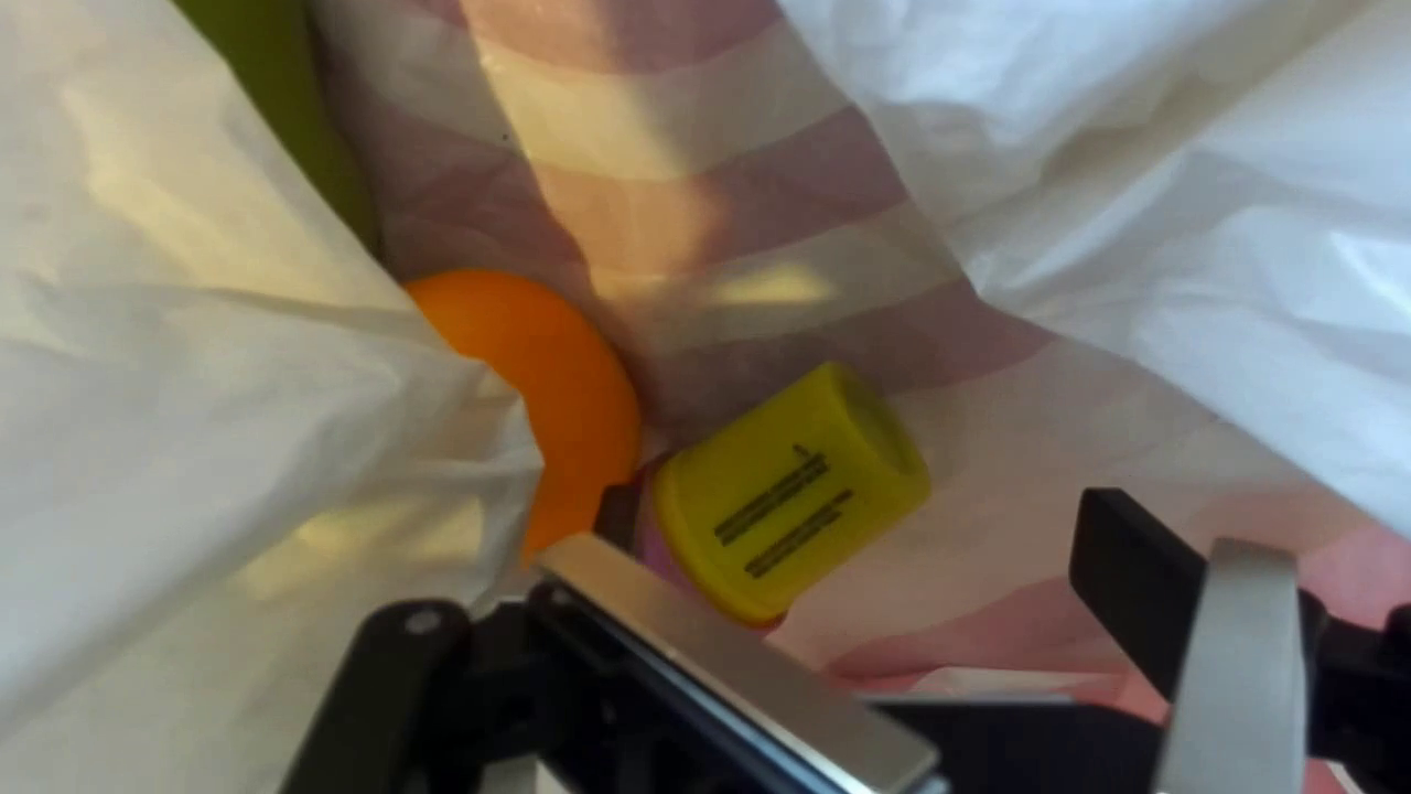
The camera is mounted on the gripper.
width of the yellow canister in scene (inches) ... 1.5
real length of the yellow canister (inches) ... 2.4
